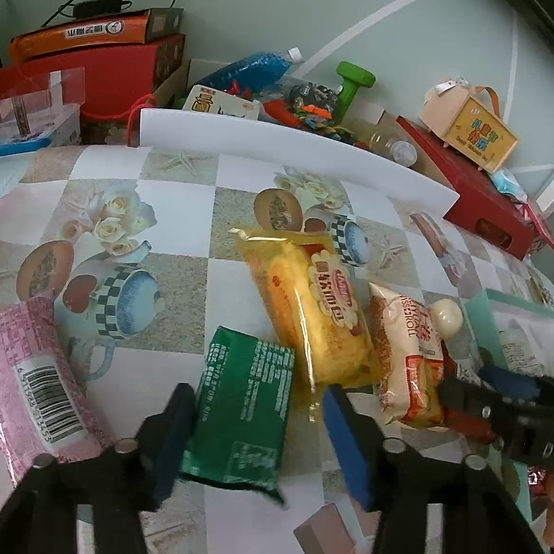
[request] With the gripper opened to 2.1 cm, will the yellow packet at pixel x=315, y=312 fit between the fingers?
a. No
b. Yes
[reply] a.
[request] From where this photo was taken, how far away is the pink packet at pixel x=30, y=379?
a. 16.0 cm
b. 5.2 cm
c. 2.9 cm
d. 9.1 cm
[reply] d.
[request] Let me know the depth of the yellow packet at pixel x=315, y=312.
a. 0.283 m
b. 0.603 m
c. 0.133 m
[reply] c.
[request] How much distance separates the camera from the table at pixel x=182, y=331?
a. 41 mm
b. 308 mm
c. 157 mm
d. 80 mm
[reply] c.
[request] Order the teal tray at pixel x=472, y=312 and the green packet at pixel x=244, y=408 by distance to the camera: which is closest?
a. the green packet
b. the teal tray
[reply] a.
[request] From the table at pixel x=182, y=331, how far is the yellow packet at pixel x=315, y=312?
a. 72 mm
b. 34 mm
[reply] a.
